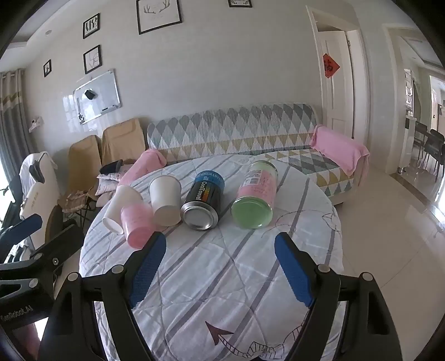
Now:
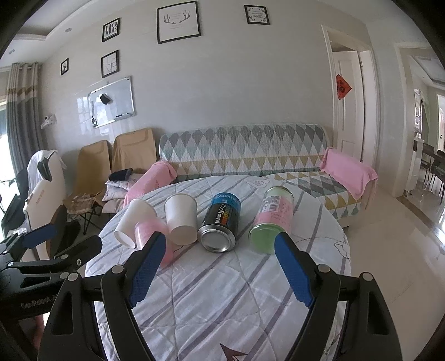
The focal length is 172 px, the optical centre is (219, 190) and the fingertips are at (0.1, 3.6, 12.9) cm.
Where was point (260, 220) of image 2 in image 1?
[241, 194]
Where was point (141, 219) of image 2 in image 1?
[126, 204]
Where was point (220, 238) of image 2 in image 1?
[202, 215]
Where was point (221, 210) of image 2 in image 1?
[202, 187]
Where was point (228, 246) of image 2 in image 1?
[211, 223]
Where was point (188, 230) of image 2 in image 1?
[171, 210]
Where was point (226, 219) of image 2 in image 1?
[207, 195]
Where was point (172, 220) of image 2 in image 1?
[156, 202]
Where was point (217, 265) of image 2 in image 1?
[201, 243]
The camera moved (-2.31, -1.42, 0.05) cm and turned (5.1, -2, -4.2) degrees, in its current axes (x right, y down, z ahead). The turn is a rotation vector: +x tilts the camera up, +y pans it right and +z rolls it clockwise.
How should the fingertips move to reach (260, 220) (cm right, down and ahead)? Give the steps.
In image 1: (241, 194)
Lens distortion: too large to triangulate
Estimated depth ≈ 25.4 cm
Right of the camera ≈ 6.3 cm
Down from the camera ≈ 4.6 cm
From the fingertips = (right, down, depth) − fingertips = (6.3, 4.6, 25.4) − (0.1, 3.6, 12.9) = (6.2, 1.0, 12.5) cm
Between the fingers? no
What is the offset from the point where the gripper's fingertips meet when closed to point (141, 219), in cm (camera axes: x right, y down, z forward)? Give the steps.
In image 1: (126, 204)
Lens distortion: too large to triangulate
Estimated depth ≈ 30.4 cm
Right of the camera ≈ -15.1 cm
Down from the camera ≈ 5.7 cm
From the fingertips = (right, down, depth) − fingertips = (-15.1, 5.7, 30.4) − (0.1, 3.6, 12.9) = (-15.2, 2.1, 17.5) cm
Between the fingers? no
